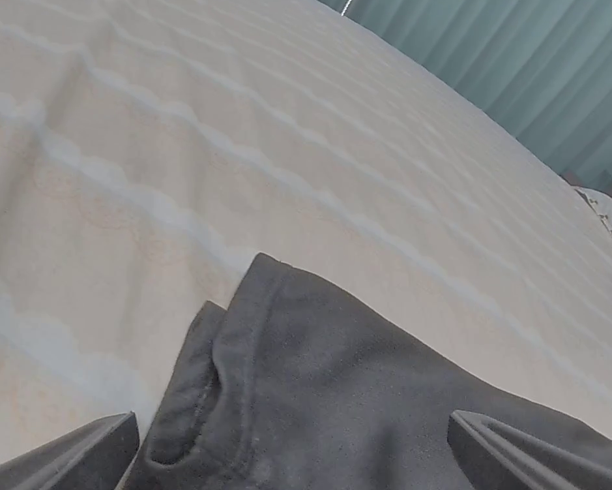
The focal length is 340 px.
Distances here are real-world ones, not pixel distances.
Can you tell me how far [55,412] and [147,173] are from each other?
0.379ft

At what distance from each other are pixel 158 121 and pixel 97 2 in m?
0.223

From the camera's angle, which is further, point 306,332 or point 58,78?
point 58,78

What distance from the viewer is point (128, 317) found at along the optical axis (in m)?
0.109

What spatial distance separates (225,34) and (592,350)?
21.39 inches

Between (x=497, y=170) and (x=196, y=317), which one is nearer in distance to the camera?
(x=196, y=317)

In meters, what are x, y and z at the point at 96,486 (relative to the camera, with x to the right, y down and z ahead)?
(-0.050, 0.059, 0.062)

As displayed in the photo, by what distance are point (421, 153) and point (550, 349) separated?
24.3cm

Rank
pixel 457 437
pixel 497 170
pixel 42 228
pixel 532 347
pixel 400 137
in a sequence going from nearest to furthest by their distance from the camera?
pixel 457 437
pixel 42 228
pixel 532 347
pixel 400 137
pixel 497 170

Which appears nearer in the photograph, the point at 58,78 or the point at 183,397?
the point at 183,397

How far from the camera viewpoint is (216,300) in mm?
132

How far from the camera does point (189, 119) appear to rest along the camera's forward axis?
0.662ft

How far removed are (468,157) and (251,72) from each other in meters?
0.354

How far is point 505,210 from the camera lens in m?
0.413

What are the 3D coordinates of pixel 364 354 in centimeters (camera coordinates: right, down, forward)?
(2.3, 4.3, 12.8)

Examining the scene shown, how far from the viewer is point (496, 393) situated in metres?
0.156

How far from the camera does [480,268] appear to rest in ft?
0.868

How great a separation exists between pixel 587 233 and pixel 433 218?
76.7 centimetres

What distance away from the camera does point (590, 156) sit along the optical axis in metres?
1.405

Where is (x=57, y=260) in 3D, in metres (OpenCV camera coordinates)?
(-0.092, 0.005, 0.108)

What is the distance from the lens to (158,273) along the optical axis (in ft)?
0.415

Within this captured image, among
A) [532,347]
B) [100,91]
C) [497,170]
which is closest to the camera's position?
[100,91]

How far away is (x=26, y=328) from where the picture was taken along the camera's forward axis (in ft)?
0.286
